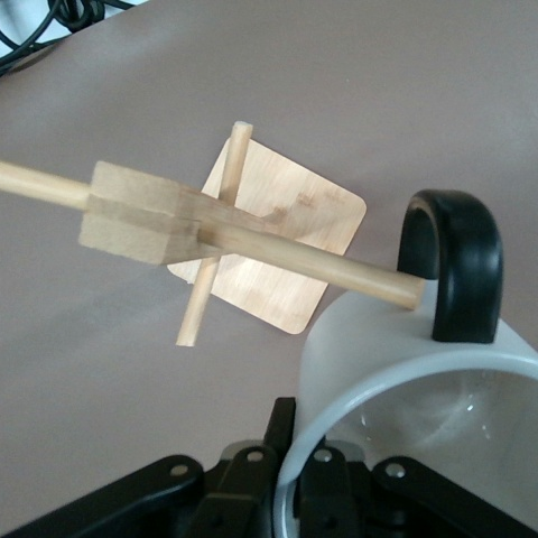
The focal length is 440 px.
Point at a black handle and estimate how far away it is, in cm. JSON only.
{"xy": [451, 243], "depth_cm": 11.3}
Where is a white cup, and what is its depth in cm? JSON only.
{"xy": [491, 415], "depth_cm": 17.9}
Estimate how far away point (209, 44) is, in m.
0.45
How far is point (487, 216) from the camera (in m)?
0.12
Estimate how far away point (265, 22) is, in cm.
44.9
